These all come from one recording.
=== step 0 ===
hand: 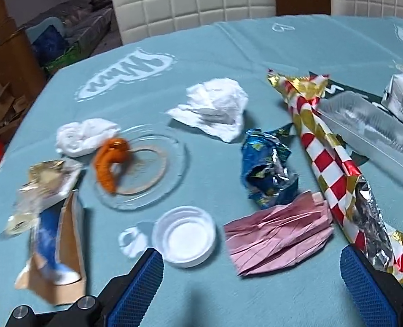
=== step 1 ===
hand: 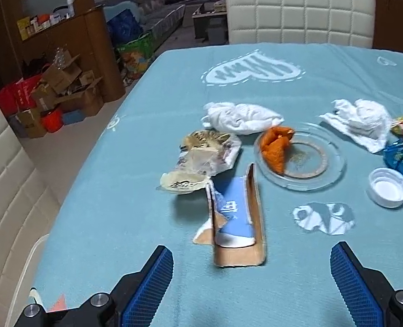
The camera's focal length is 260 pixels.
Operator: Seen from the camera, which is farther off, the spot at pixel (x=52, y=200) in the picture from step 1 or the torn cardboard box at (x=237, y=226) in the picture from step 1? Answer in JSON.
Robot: {"answer": "spot at pixel (x=52, y=200) in the picture from step 1"}
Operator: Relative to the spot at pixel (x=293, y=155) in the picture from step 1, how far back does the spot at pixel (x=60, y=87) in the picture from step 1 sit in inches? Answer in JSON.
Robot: {"answer_in": 65.7}
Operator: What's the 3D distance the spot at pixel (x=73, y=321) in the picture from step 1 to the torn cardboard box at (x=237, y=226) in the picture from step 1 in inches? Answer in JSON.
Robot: {"answer_in": 5.8}
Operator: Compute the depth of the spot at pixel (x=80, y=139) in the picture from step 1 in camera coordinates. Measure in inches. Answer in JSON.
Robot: {"answer_in": 72.9}
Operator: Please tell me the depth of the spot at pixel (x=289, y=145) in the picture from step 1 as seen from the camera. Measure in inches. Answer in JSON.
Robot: {"answer_in": 9.2}
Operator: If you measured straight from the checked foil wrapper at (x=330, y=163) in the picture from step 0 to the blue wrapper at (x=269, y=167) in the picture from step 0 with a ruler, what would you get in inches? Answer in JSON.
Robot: {"answer_in": 1.6}
